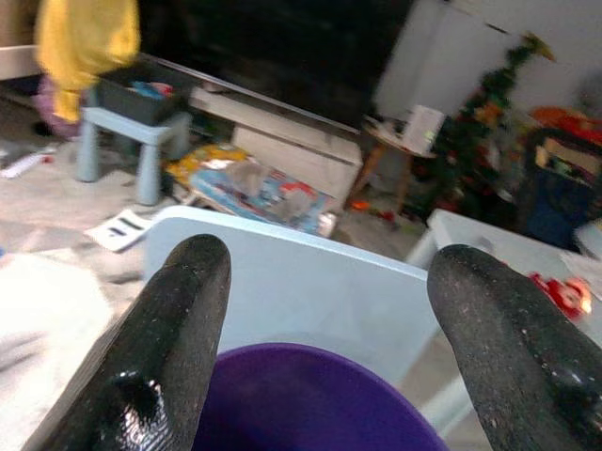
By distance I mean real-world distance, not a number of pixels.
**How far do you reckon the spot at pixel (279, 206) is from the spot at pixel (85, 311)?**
distance from the spot at pixel (279, 206) to the spot at pixel (85, 311) is roughly 0.701 meters

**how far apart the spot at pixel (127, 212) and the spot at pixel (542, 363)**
The distance separating the spot at pixel (127, 212) and the spot at pixel (542, 363) is roughly 1.444 meters.

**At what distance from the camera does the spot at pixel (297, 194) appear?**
From the lens, the spot at pixel (297, 194) is about 1.432 meters away.

